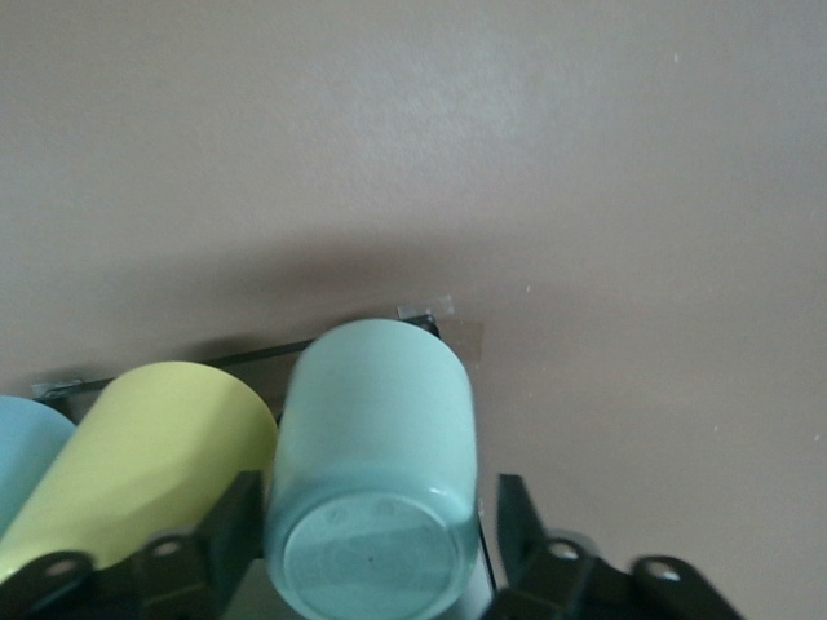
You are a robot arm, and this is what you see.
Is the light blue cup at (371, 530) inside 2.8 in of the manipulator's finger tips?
Yes

